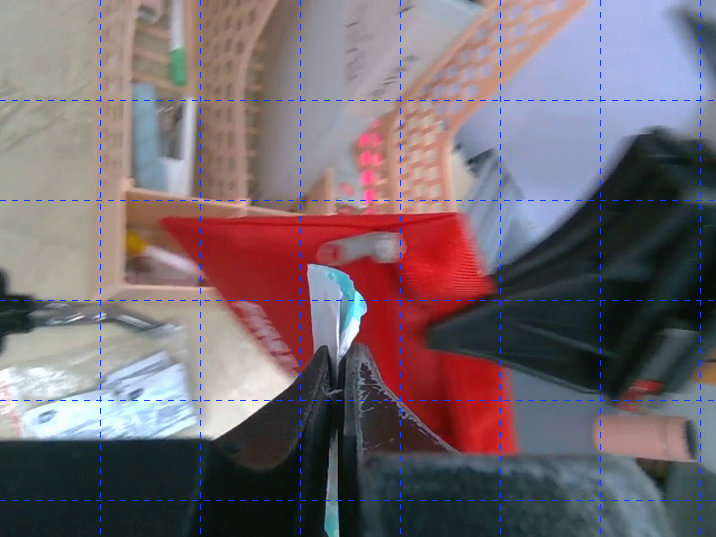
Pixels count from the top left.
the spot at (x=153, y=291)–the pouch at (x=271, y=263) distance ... 15.1 cm.
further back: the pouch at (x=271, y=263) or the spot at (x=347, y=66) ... The spot at (x=347, y=66).
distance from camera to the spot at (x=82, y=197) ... 36.7 cm.
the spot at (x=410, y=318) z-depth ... 21.0 cm.
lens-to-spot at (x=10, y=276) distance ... 33.0 cm.
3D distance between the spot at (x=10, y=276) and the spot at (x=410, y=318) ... 28.6 cm.
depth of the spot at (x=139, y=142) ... 37.0 cm.
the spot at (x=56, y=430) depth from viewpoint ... 32.5 cm.
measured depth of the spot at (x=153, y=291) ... 31.4 cm.
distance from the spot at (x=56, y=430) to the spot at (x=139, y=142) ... 21.3 cm.
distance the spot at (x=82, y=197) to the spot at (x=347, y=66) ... 23.7 cm.
